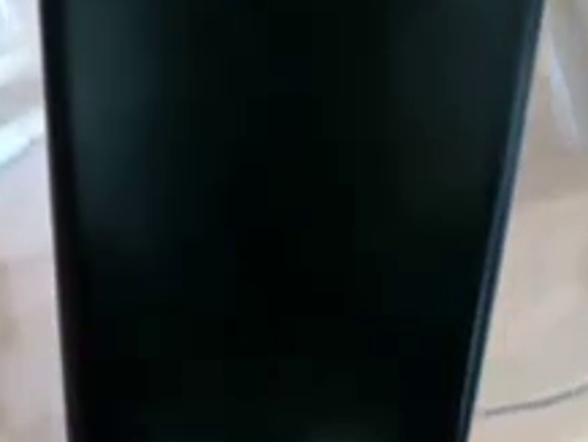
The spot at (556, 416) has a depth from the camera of 0.356 m.
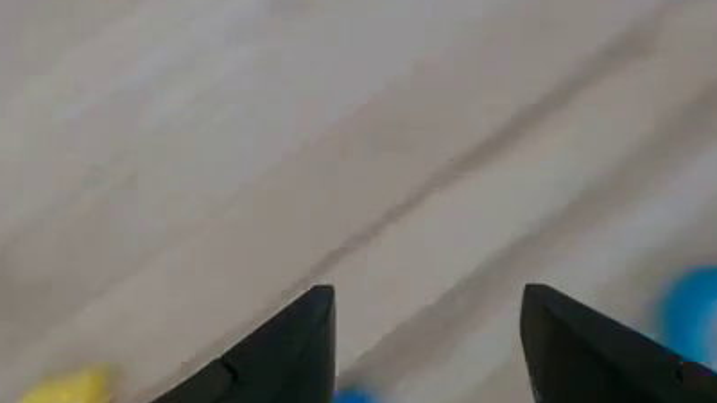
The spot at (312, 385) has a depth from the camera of 0.084 m.
